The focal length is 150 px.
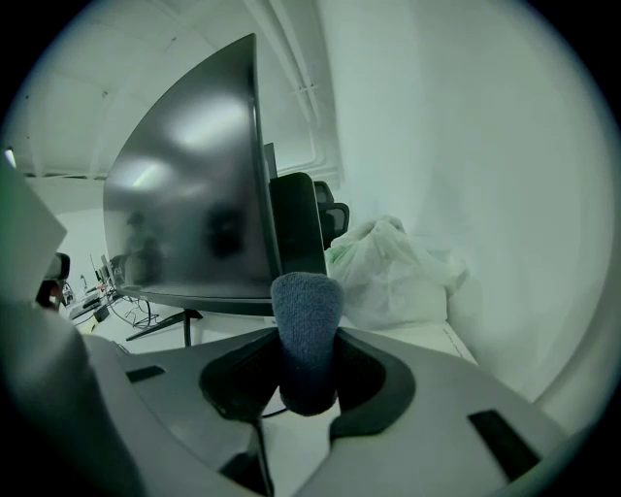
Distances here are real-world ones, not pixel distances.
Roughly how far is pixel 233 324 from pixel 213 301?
0.626 ft

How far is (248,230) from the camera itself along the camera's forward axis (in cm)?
10.8

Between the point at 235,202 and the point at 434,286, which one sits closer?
the point at 235,202

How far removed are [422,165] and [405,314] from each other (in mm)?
313

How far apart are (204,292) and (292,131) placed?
3.418 meters

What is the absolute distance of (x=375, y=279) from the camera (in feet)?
0.737

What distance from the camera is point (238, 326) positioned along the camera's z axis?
27.0cm

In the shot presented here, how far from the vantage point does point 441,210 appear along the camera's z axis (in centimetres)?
21.3

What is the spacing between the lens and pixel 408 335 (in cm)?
17.9

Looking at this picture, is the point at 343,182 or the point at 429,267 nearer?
the point at 429,267

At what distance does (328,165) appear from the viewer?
274.9cm

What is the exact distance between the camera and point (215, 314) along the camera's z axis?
304mm

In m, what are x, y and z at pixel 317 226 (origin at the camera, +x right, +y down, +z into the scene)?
(0.011, -0.037, 0.209)

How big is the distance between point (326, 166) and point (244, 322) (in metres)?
3.166

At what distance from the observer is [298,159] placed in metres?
2.695

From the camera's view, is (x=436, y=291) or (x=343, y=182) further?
(x=343, y=182)

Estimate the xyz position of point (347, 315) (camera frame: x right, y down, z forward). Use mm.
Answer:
(70, 116, 252)

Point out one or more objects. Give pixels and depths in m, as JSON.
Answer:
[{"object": "folded blue-grey cloth", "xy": [308, 331], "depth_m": 0.075}]
